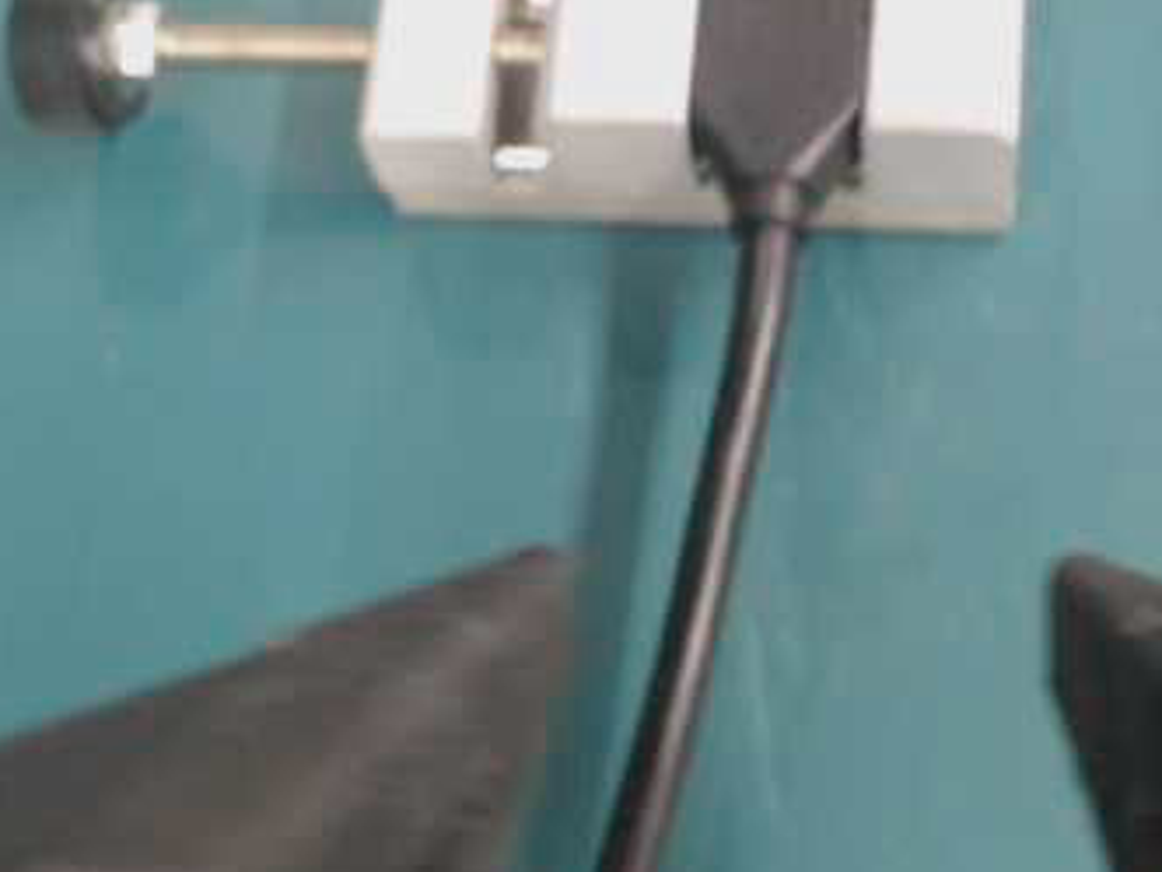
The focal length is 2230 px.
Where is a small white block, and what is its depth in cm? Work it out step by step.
Pixel: (432, 78)
Edges: (373, 57), (492, 68)
Span in the image = √((492 - 373)² + (68 - 57)²) = 120 px
Actual span ≈ 1.2 cm
Distance from the camera = focal length × actual span / span in the image = 2230 × 1.2 / 120 = 22.3 cm
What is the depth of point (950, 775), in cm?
21.2
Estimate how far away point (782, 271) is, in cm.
21.1
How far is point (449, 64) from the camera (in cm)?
22.3
